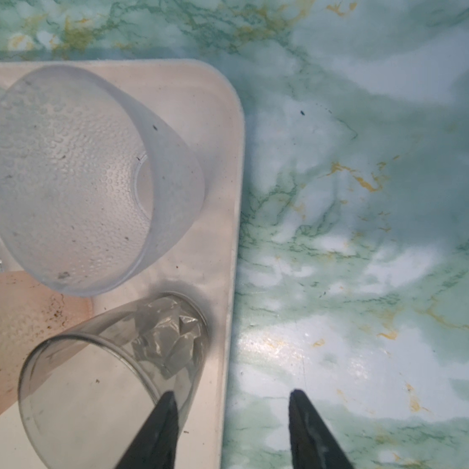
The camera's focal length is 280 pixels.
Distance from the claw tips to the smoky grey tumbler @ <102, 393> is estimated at 0.106m.
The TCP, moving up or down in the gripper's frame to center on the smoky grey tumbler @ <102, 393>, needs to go 0.058m down.
